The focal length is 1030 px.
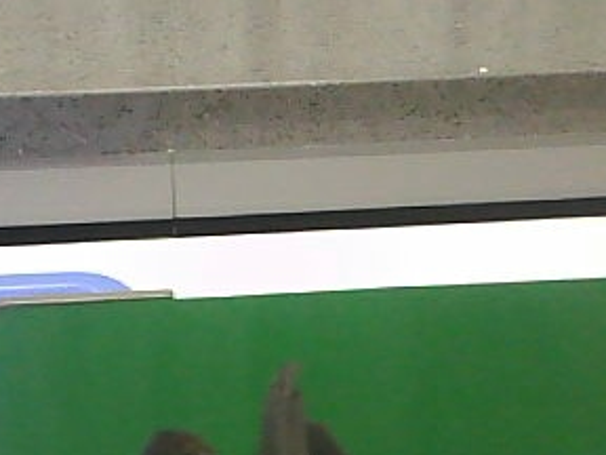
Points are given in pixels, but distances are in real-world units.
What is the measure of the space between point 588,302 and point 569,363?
4.3cm

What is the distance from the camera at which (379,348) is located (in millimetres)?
400

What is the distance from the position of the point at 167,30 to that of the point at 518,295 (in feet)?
1.00

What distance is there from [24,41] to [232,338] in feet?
0.98

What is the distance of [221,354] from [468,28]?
0.34m

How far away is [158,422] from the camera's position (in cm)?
35.9

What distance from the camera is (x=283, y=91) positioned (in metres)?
0.57

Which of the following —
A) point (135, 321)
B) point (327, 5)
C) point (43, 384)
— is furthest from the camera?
point (327, 5)

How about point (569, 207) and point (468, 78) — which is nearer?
point (468, 78)

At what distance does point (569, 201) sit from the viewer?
0.63 m

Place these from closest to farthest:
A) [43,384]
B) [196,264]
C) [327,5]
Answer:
[43,384]
[196,264]
[327,5]

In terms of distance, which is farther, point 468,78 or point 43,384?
point 468,78

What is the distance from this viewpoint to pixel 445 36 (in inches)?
25.11

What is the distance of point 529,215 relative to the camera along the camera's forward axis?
63.3cm

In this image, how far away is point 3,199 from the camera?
22.82 inches

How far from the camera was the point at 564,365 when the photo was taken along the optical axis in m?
0.39

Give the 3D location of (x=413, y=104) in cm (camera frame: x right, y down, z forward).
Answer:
(6.1, -6.8, 58.1)

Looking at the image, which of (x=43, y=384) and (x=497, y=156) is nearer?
(x=43, y=384)

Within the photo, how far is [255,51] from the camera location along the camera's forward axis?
24.02 inches

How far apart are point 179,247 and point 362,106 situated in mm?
131

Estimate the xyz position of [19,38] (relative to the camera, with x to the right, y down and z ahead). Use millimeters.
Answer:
(-170, -113, 620)

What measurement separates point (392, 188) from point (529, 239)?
85mm

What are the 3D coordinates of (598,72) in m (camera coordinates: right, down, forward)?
(0.163, -0.085, 0.592)
